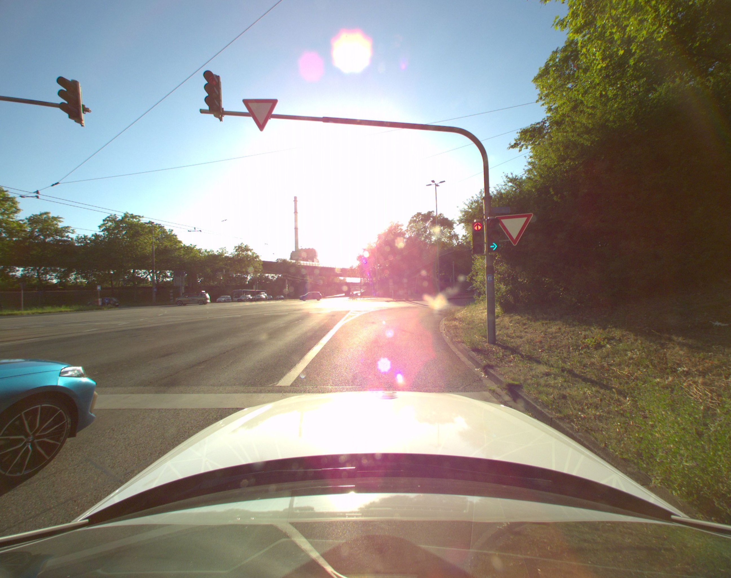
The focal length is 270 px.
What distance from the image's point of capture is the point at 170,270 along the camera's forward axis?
189ft

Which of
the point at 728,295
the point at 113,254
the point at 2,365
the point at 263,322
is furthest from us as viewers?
the point at 113,254

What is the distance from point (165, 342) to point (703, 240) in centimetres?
1379

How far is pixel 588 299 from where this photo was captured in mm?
6982

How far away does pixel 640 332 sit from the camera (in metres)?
5.05

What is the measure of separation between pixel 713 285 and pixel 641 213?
2066 mm

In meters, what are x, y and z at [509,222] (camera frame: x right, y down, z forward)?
(3.39, -1.56, 6.67)

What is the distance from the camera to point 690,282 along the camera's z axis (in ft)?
19.4

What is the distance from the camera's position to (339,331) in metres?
9.99

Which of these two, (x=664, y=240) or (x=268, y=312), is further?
(x=268, y=312)

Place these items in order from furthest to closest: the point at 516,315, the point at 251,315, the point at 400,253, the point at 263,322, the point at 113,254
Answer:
the point at 400,253 → the point at 113,254 → the point at 251,315 → the point at 263,322 → the point at 516,315

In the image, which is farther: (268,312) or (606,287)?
(268,312)

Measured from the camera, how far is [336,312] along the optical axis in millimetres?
18183

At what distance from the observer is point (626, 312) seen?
6.00 metres

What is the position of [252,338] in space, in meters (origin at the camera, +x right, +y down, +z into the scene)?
(-3.92, 1.66, 9.07)

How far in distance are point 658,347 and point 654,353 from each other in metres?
0.24

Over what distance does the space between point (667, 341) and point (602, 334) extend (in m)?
1.02

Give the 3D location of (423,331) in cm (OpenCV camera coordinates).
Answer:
(186, 155, 970)

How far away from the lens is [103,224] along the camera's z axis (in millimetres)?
54850

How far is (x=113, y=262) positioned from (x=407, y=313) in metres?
66.7

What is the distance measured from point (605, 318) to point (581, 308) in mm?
1232

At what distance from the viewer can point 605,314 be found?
6.40 m

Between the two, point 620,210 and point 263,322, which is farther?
point 263,322
